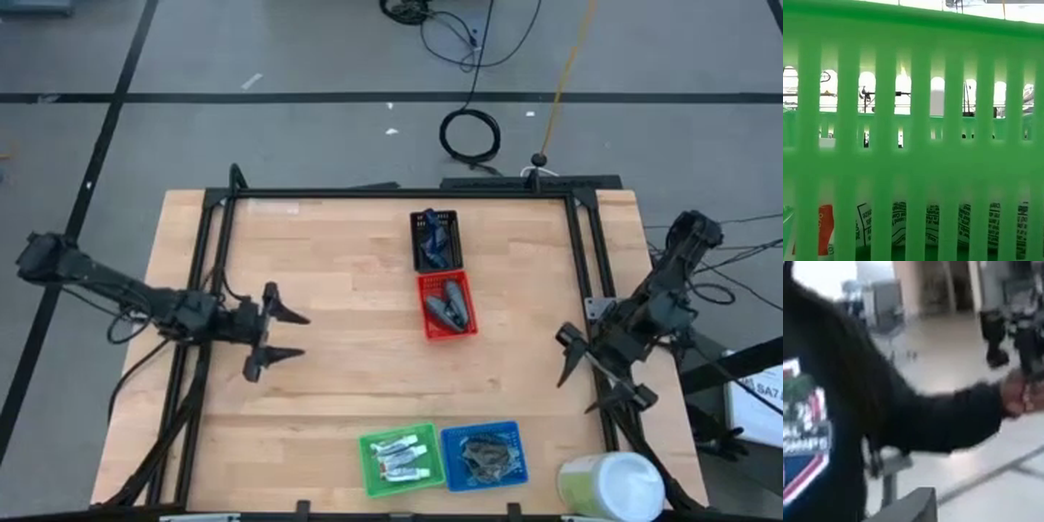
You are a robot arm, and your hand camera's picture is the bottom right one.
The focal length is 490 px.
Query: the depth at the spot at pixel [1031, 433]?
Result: 3.181 m.
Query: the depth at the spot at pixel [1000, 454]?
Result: 2.928 m.
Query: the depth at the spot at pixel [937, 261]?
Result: 5.276 m.
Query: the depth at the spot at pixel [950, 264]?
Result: 5.254 m.
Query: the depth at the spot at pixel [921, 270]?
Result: 5.286 m.
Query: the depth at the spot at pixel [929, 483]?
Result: 2.730 m.
